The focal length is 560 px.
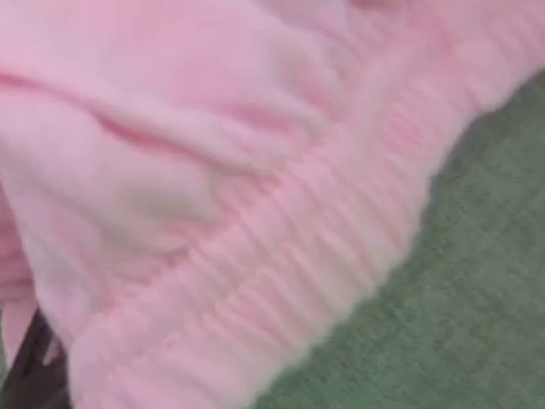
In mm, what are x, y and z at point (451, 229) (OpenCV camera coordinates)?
(35, 5, 131)

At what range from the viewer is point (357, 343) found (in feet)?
0.412

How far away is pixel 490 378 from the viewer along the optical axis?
134 mm

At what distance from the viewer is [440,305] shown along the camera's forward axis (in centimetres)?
13.1

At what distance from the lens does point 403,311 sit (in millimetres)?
128

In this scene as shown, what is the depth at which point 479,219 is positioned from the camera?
0.438 feet

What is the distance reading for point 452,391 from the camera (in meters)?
0.131

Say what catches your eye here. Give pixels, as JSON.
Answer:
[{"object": "ribbed waistband", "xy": [335, 234]}]

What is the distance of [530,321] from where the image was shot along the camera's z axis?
136mm

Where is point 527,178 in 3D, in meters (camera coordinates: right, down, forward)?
(0.051, -0.005, 0.137)

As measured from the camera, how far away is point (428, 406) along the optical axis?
13.0 cm
